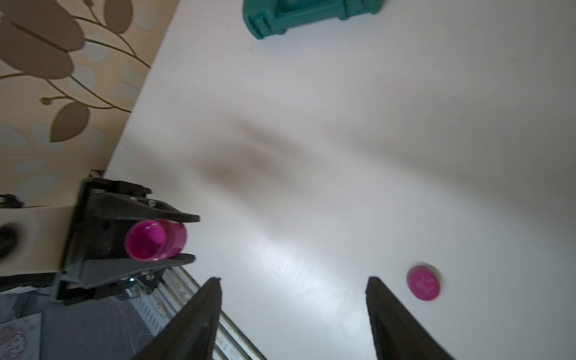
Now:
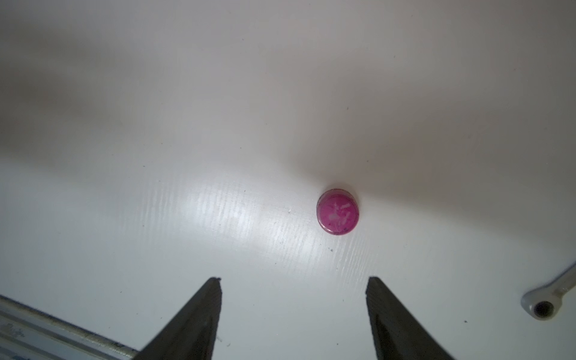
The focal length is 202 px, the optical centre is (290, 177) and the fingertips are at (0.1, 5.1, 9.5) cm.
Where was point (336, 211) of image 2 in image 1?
[423, 281]
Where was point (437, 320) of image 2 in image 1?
out of view
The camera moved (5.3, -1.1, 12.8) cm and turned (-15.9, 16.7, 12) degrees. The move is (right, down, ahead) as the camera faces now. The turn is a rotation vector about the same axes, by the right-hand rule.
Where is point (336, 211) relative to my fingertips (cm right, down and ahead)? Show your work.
Match in image 1: (423, 281)
Lens distortion: small, but non-square pixels can throw off triangulation
Estimated depth ~ 15.9 cm
Right of the camera ~ 3.6 cm
Down from the camera ~ 2.5 cm
From the fingertips = (right, down, depth) - fingertips = (3.6, 2.5, 15.9) - (0.1, 5.1, 9.5) = (3.5, -2.6, 6.4) cm
Would closing now pinch that exact spot? no
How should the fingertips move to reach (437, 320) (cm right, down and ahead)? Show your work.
Match in image 1: out of view, so can't triangulate
Estimated depth ~ 17.6 cm
Right of the camera ~ 12.8 cm
Down from the camera ~ 11.7 cm
From the fingertips = (right, down, depth) - fingertips = (12.8, 11.7, 17.6) - (0.1, 5.1, 9.5) = (12.7, 6.6, 8.1) cm
Would closing now pinch that exact spot? no
